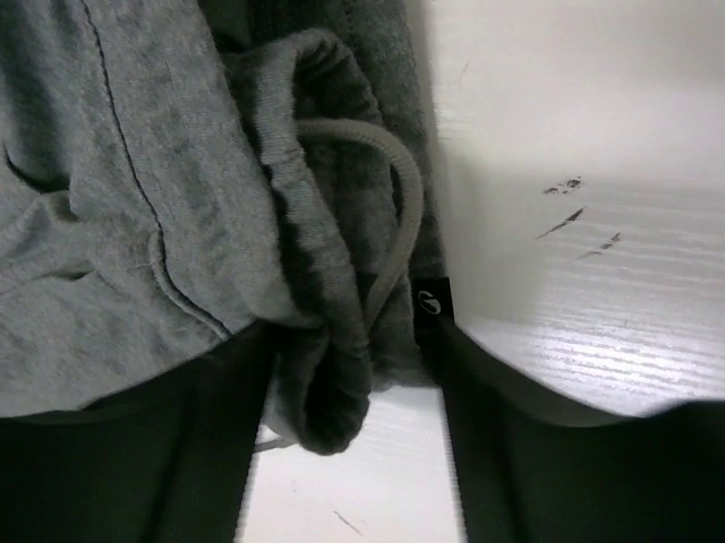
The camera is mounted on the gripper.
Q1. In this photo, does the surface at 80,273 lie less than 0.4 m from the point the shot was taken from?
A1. yes

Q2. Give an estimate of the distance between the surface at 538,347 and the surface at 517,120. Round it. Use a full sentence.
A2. The surface at 538,347 and the surface at 517,120 sit about 0.08 m from each other.

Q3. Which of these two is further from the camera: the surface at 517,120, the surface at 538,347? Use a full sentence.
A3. Checking the surface at 517,120 against the surface at 538,347, the farther from the camera turns out to be the surface at 538,347.

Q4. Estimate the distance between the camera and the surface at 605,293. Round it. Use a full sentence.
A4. The surface at 605,293 has a depth from the camera of 0.14 m.

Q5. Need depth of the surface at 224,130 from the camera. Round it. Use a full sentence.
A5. Along the camera's viewing axis, the surface at 224,130 is 0.12 m out.

